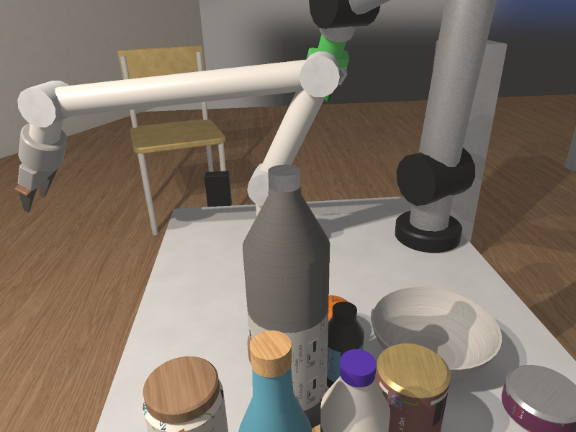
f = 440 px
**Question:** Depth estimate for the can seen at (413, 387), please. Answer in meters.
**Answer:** 0.433 metres

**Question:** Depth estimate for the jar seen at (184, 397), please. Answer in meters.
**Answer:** 0.383 metres

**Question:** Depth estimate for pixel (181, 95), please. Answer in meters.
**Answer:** 0.702 metres

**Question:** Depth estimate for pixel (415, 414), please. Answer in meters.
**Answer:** 0.438 metres

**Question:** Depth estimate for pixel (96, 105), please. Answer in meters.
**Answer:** 0.705 metres

